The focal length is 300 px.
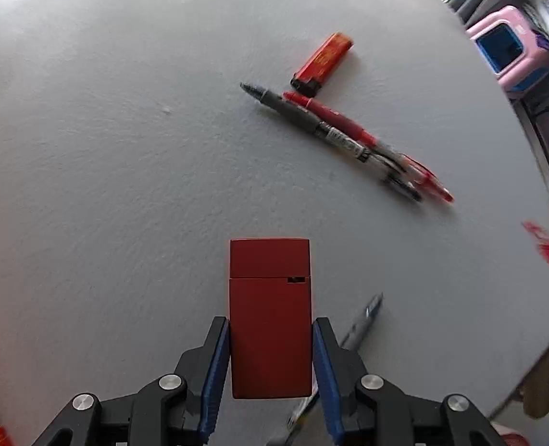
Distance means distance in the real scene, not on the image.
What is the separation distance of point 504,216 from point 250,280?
0.224 metres

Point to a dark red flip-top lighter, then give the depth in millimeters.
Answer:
[269,309], 112 millimeters

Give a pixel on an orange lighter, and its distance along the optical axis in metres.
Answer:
(323, 64), 0.177 metres

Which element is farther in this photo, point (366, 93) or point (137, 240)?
point (366, 93)

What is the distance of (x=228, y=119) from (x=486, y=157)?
214 mm

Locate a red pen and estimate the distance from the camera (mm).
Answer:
(355, 131), 170 mm

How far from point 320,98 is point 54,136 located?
0.169 metres

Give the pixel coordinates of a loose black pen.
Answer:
(316,386)

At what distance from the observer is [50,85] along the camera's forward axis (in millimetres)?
145

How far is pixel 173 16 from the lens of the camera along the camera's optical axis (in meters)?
0.173

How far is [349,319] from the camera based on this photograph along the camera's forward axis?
0.499 ft

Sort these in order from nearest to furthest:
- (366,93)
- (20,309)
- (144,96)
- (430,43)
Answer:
(20,309), (144,96), (366,93), (430,43)

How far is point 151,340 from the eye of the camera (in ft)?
0.428

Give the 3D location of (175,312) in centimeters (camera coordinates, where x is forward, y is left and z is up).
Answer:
(13.6, 4.9, -4.4)

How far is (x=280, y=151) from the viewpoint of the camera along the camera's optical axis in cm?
16.4

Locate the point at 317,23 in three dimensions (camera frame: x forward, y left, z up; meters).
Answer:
(0.196, -0.034, 0.160)

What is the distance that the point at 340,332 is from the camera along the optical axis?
0.150 m

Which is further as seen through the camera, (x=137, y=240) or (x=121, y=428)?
(x=137, y=240)

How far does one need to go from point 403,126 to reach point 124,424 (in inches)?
8.71

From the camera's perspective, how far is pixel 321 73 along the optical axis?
17.6cm

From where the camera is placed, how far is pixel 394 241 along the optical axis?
168mm
